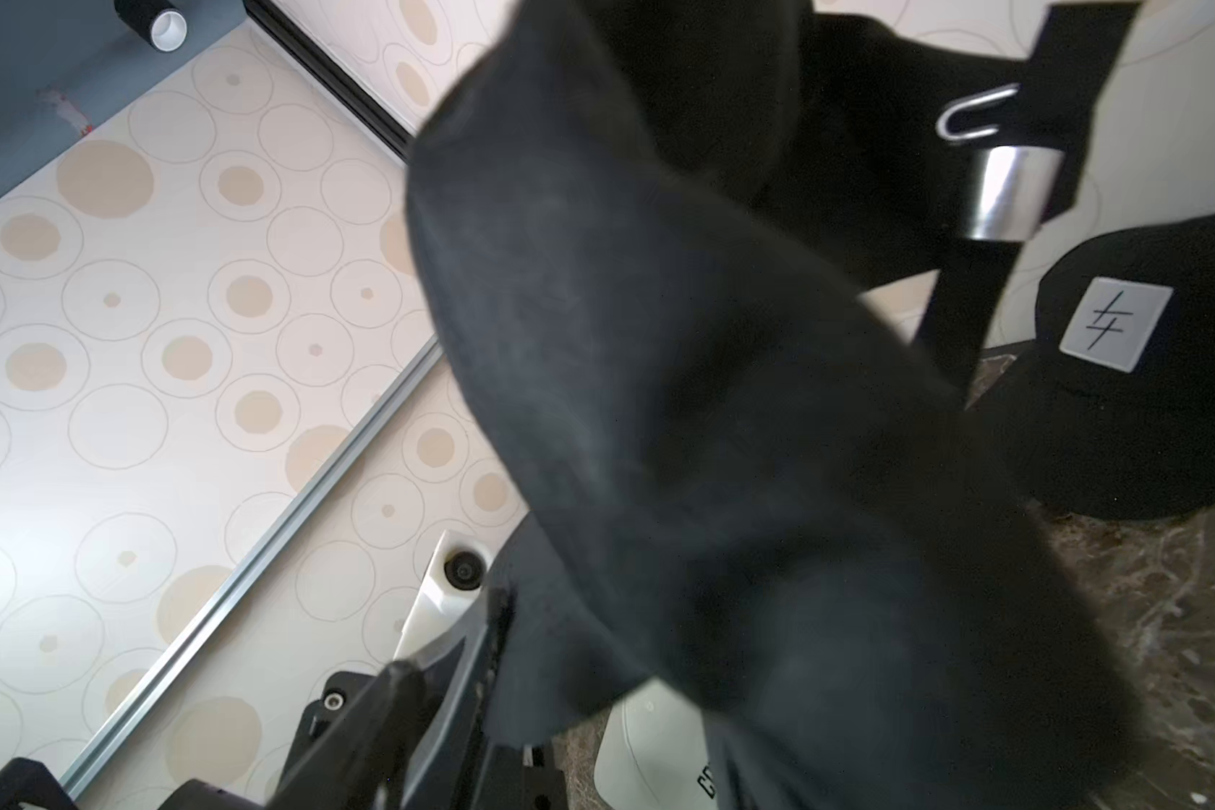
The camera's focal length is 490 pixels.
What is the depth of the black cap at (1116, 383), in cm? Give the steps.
True size: about 18.6 cm
Opposite edges: (1116, 232), (1116, 518)
Apparent size = 518 - 232 = 286 px
Distance from the camera = focal length * true size / apparent size = 490 * 18.6 / 286 = 31.9 cm
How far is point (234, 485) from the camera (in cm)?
66.9
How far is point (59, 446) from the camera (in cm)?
61.0
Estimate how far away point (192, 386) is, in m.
0.666
